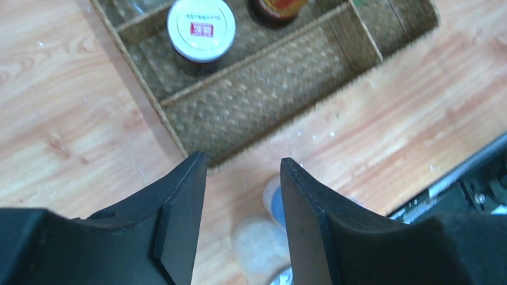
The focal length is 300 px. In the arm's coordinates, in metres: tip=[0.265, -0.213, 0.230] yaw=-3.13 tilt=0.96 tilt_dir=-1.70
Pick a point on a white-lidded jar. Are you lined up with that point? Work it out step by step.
White-lidded jar: pixel (200, 18)
Where the gripper would land if lowered straight down: (208, 150)
Offset right in the image ≈ -0.019 m
Offset up in the image ≈ 0.119 m
Image right, in the arm's axes = (cos(yaw), sin(yaw)) = (cos(-3.13), sin(-3.13)) = (-1.000, -0.012)
Image up, in the arm's axes = (-sin(yaw), cos(yaw)) = (0.012, -1.000)
Move = offset right × image right + offset up × image up = -0.019 × (-1.000, -0.012) + 0.119 × (0.012, -1.000) = (0.020, -0.119) m
Goal = tip + move = (0.265, -0.213) + (0.020, -0.119) = (0.285, -0.332) m
Distance to move = √(0.020² + (-0.119)²) = 0.121 m
Lined up (within 0.02 m)? 0.121 ≥ 0.02, so no
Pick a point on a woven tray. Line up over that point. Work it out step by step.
Woven tray: pixel (287, 65)
Where the gripper would land if lowered straight down: (208, 150)
Offset right in the image ≈ 0.098 m
Offset up in the image ≈ 0.110 m
Image right, in the arm's axes = (cos(yaw), sin(yaw)) = (cos(-3.13), sin(-3.13)) = (-1.000, -0.012)
Image up, in the arm's axes = (-sin(yaw), cos(yaw)) = (0.012, -1.000)
Move = offset right × image right + offset up × image up = 0.098 × (-1.000, -0.012) + 0.110 × (0.012, -1.000) = (-0.097, -0.111) m
Goal = tip + move = (0.265, -0.213) + (-0.097, -0.111) = (0.168, -0.324) m
Distance to move = √((-0.097)² + (-0.111)²) = 0.147 m
Lined up to begin with (within 0.02 m)? 0.147 ≥ 0.02, so no
